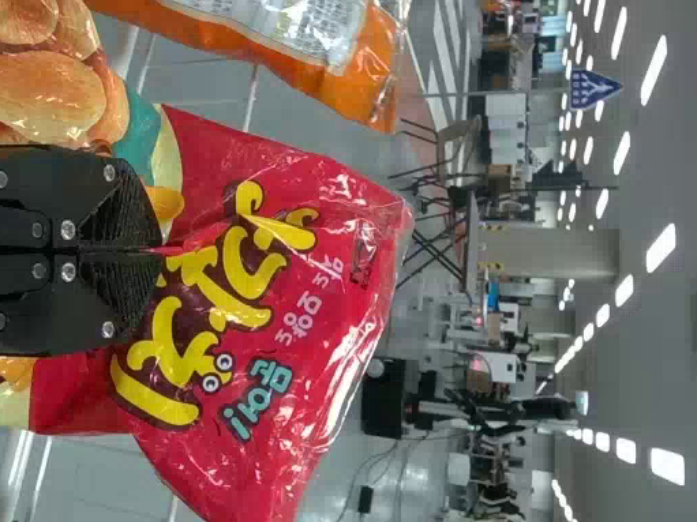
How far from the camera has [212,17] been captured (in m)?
0.233

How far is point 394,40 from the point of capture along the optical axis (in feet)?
0.913

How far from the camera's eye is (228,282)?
0.600ft

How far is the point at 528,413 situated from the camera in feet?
12.717

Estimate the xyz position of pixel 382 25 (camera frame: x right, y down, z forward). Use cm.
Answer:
(1.7, -12.1, 27.0)

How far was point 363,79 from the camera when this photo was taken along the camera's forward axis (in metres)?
0.266

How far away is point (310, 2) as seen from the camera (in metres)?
0.244

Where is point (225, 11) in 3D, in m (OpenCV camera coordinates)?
(-0.054, -0.110, 0.232)

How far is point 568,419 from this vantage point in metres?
3.691

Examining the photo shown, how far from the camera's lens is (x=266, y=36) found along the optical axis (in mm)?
241

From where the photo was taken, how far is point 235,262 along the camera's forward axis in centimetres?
18.4
